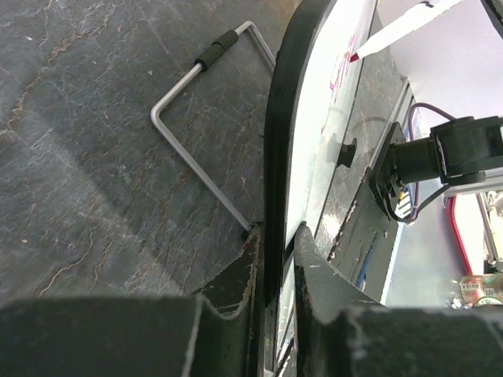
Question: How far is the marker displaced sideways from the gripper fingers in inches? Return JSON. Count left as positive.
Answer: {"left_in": -2.7}

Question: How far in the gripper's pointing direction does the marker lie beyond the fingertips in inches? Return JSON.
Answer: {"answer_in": 3.6}

